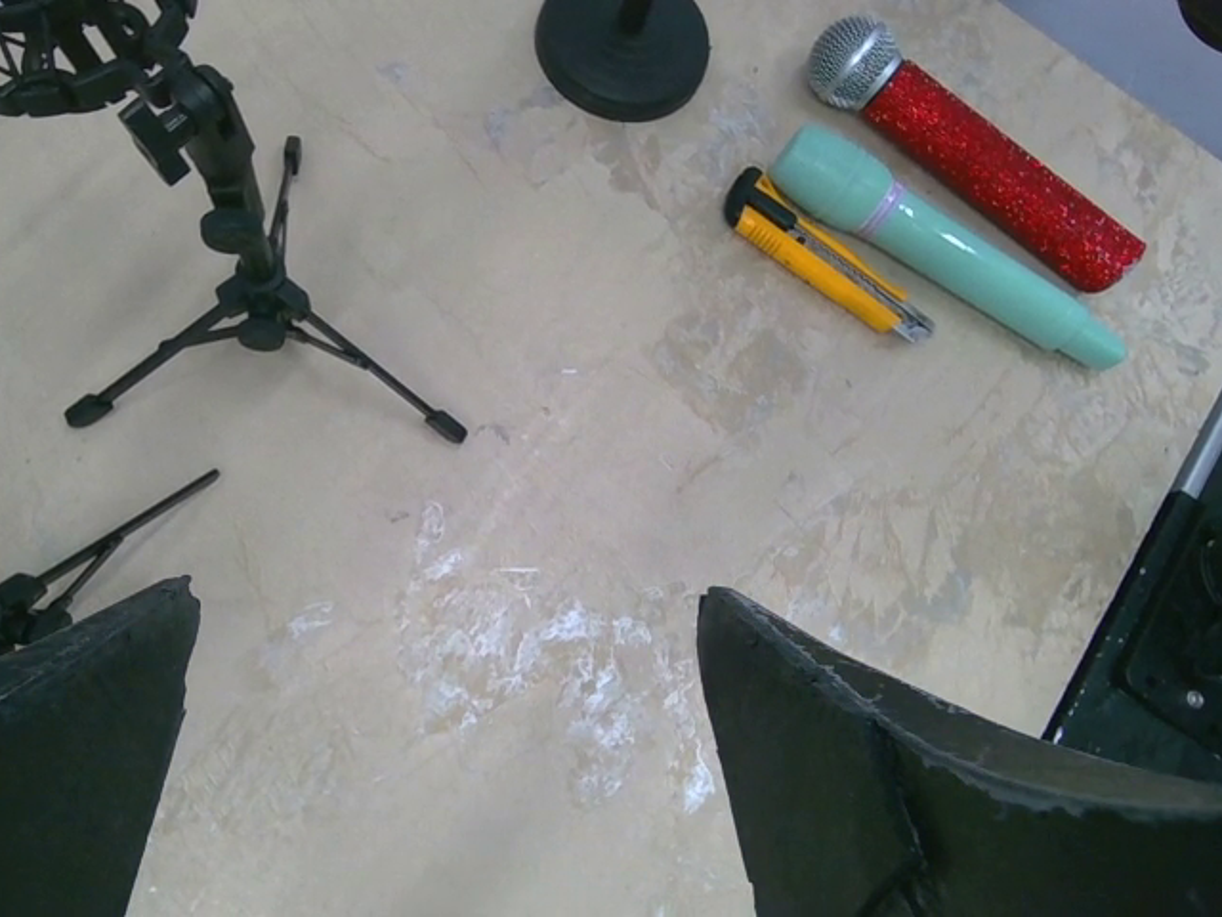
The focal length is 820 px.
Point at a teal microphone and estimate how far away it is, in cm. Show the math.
Pixel: (831, 176)
Endpoints: (787, 147), (1101, 367)
Apparent size = √((1101 - 787)² + (367 - 147)²) = 383 px
Actual size ≈ 23.2 cm
Depth = focal length · actual size / apparent size = 820 · 23.2 / 383 = 49.7 cm
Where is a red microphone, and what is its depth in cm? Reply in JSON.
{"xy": [875, 85], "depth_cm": 48.9}
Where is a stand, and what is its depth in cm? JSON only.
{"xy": [201, 128], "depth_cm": 26.2}
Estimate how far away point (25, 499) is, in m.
0.407
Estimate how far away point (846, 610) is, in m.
0.445
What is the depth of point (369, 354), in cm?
44.8
